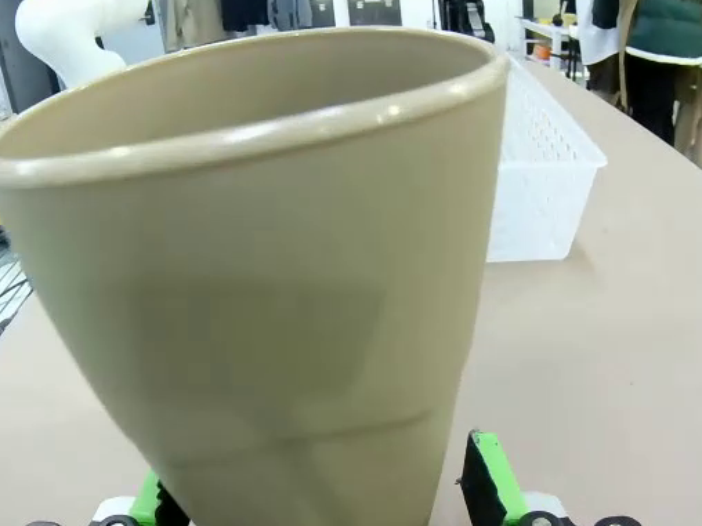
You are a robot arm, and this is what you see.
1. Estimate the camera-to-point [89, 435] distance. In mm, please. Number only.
208
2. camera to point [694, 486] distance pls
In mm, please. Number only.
159
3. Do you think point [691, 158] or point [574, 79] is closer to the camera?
point [691, 158]
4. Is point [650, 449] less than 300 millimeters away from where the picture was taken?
yes
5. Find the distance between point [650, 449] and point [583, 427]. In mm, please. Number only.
33
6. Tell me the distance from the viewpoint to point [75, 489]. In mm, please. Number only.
181
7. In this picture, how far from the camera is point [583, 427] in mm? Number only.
195
